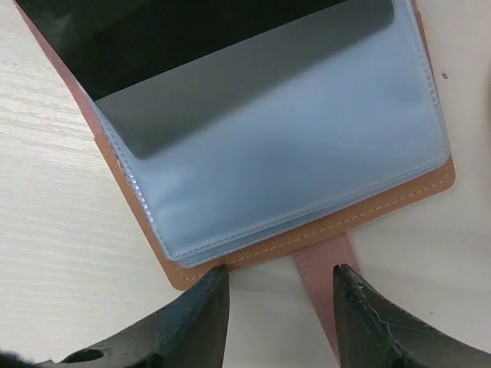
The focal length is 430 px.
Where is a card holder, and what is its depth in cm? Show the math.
Position in the image: (275, 141)
Endpoints: (102, 151), (432, 76)
Apparent size = √((432 − 102)² + (151 − 76)²) = 338 px
Real size ≈ 10.2 cm
Depth = focal length × real size ÷ apparent size = 430 × 10.2 ÷ 338 = 13.0 cm
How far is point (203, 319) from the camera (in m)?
0.10
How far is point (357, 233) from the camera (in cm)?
15.5
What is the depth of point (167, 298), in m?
0.15
